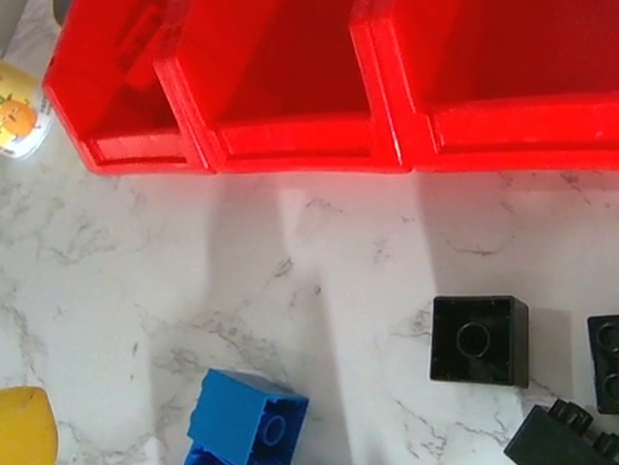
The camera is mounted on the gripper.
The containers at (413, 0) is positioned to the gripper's right.
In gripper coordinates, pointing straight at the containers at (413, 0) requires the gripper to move up.
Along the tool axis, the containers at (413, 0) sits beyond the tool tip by 0.17 metres.
